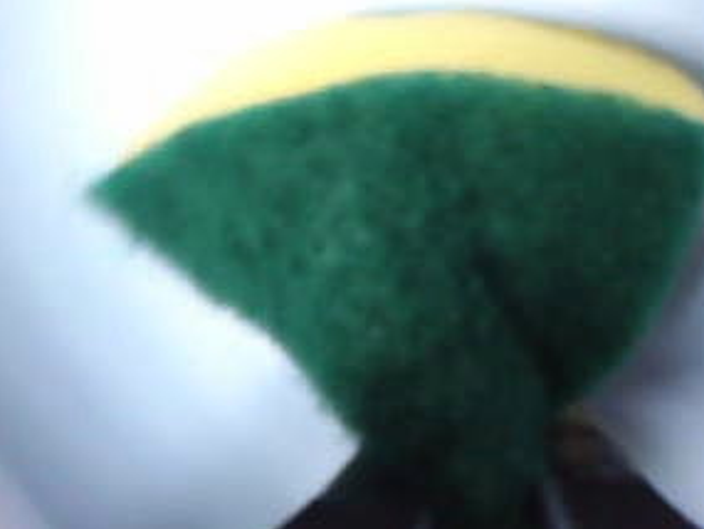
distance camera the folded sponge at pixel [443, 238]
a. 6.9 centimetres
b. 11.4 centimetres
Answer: b
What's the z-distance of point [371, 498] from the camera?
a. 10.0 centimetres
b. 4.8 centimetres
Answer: a
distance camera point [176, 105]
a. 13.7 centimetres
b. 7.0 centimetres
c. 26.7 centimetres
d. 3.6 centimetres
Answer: a
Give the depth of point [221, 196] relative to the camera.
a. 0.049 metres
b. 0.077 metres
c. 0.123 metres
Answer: c
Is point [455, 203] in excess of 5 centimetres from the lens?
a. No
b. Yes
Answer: b
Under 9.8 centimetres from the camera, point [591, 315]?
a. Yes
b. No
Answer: b
